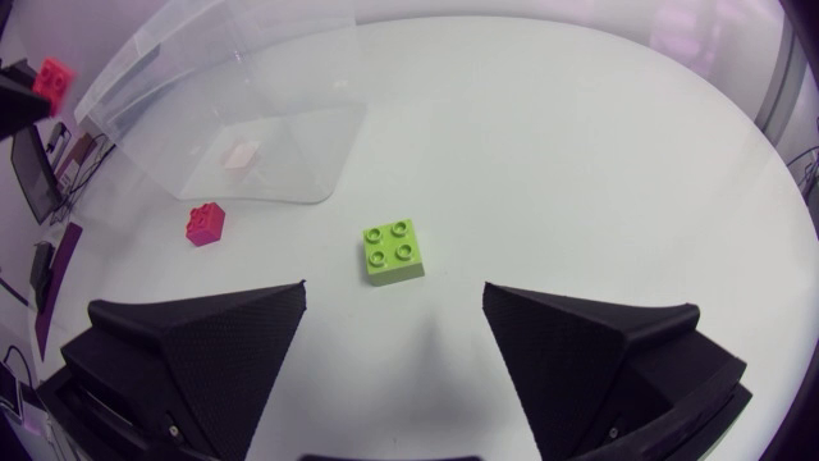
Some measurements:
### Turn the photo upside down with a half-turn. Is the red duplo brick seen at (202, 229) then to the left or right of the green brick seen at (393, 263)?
Right.

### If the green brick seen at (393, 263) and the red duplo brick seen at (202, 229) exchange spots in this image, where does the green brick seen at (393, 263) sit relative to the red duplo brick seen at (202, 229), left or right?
Left.

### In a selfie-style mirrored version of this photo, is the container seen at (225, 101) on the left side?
No.

